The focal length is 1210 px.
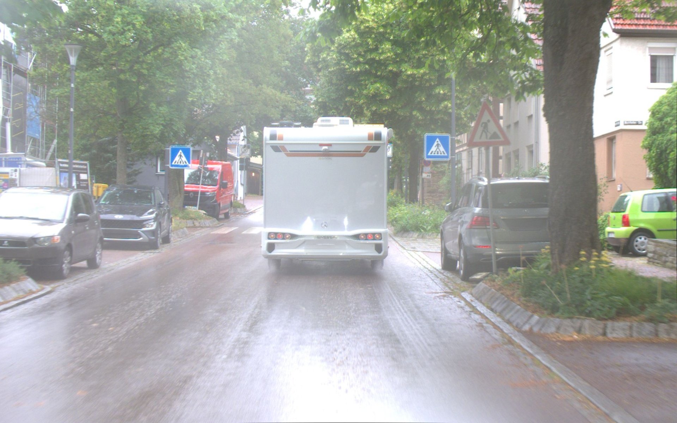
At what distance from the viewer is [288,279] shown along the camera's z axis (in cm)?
2052

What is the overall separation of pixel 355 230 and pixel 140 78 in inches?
527

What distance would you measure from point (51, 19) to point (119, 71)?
68.5 feet

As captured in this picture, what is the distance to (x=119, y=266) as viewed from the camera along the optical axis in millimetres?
23600

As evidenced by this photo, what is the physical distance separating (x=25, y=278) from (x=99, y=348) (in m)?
6.31

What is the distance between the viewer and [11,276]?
1695cm

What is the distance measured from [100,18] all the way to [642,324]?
79.7 feet

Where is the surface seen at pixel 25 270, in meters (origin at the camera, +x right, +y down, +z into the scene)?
(-4.54, 0.92, 17.64)

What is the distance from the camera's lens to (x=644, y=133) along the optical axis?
35.2 meters

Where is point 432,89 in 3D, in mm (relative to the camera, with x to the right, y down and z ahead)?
(3681, -4480, 46145)

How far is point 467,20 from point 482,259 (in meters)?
3.75

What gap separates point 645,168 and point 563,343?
79.4 ft

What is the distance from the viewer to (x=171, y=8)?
32645 mm

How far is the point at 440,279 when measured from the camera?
20.4m

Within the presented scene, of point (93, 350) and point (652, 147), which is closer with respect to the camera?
point (93, 350)

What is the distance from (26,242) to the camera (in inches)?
785

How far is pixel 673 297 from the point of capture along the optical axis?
1308cm

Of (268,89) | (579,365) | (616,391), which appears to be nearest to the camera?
(616,391)

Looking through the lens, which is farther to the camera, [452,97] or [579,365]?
[452,97]

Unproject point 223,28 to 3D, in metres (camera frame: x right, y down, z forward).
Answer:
(-3.11, -4.89, 33.18)

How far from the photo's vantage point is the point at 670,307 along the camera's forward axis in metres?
12.3

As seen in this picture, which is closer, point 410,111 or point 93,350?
point 93,350

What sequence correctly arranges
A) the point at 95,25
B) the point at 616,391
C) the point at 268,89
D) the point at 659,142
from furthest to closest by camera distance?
the point at 268,89 → the point at 95,25 → the point at 659,142 → the point at 616,391
